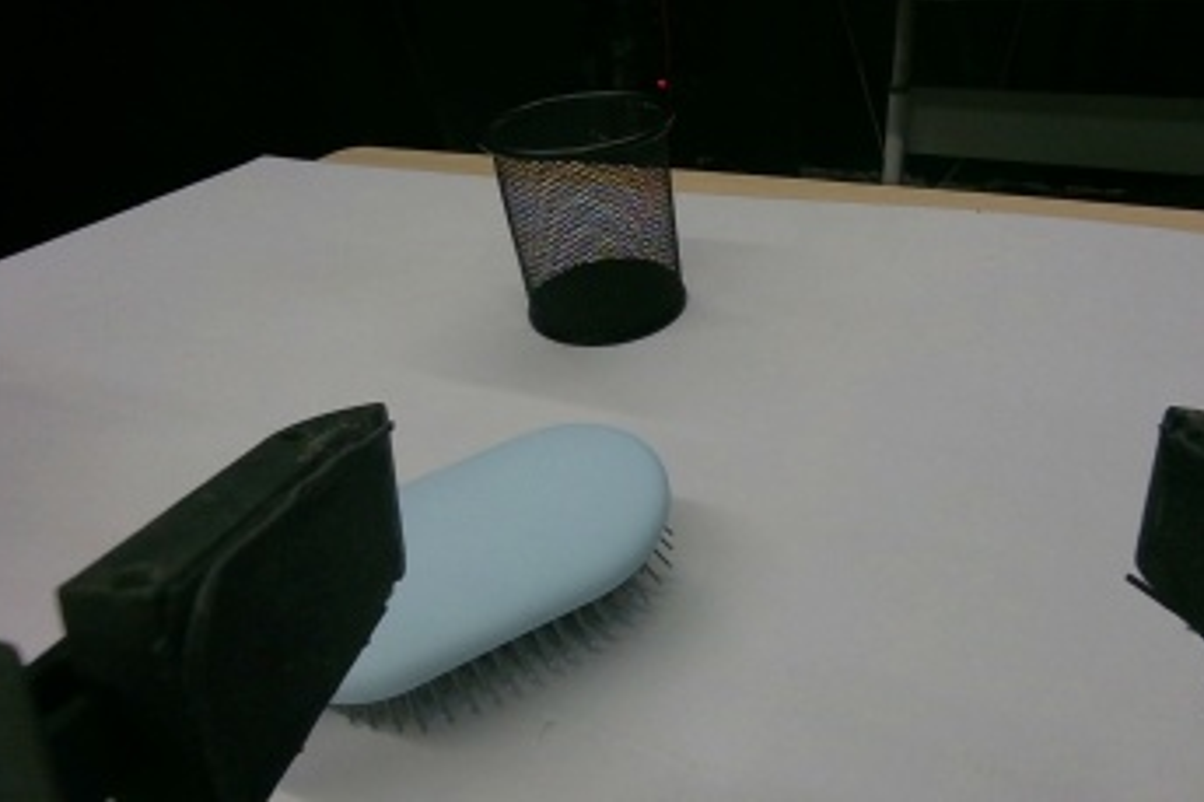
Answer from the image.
What is the maximum extent of the cup seen at 582,274?
1) 0.125 meters
2) 0.057 meters
3) 0.600 meters
4) 0.274 meters
1) 0.125 meters
What width must the gripper clear to close on the cup seen at 582,274?
1) 0.139 meters
2) 0.075 meters
3) 0.041 meters
2) 0.075 meters
Compute the norm of the vector from the brush seen at 533,523 to the cup seen at 582,274.
1) 0.442 meters
2) 0.164 meters
3) 0.269 meters
2) 0.164 meters
Please tell me the depth of the brush seen at 533,523 as seen from the camera.
1) 0.146 meters
2) 0.210 meters
2) 0.210 meters
